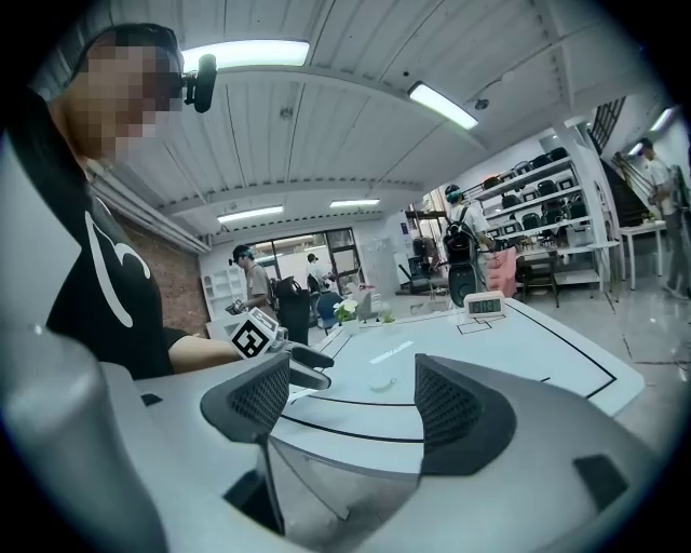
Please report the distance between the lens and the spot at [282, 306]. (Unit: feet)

roughly 4.2 feet

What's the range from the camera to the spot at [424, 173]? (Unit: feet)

roughly 10.6 feet

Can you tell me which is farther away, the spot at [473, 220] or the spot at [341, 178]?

the spot at [341, 178]

